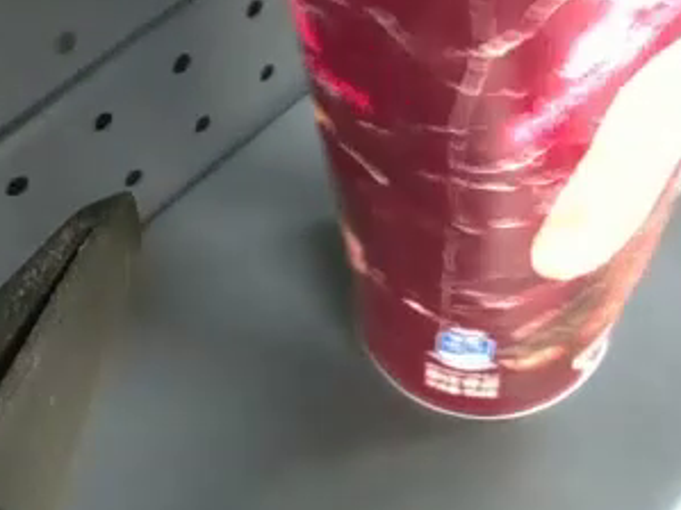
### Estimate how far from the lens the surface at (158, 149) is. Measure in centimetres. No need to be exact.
About 19 centimetres from the camera.

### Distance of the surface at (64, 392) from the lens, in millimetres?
The surface at (64, 392) sits about 100 millimetres away.

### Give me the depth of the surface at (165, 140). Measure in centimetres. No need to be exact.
Roughly 19 centimetres.

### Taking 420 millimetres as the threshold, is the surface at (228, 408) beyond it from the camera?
nope

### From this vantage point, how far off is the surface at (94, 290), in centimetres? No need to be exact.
I'd say 11 centimetres.

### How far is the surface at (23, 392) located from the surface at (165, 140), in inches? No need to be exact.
4 inches or so.

